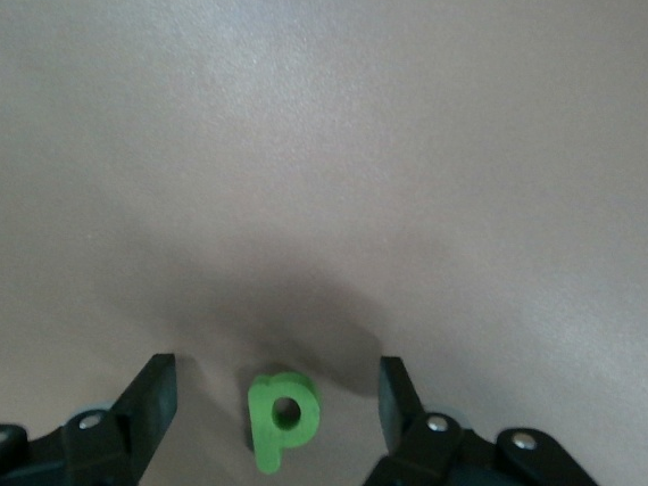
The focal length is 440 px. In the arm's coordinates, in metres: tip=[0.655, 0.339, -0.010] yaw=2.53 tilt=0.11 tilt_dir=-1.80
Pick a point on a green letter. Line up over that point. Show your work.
Green letter: at (282, 420)
Spot straight below the gripper: (280, 374)
Gap right in the picture ≈ 0.001 m
Gap up in the picture ≈ -0.012 m
Picture right, in the arm's axes = (cos(yaw), sin(yaw)) = (cos(2.53), sin(2.53)) = (-0.819, 0.574)
Picture up, in the arm's axes = (-sin(yaw), cos(yaw)) = (-0.574, -0.819)
Move = gap right × picture right + gap up × picture up = 0.001 × (-0.819, 0.574) + (-0.012) × (-0.574, -0.819) = (0.006, 0.010) m
Goal = tip + move = (0.655, 0.339) + (0.006, 0.010) = (0.661, 0.349) m
Distance to move = √(0.006² + 0.010²) = 0.012 m
Lined up to begin with (within 0.02 m)? 0.012 < 0.02, so yes
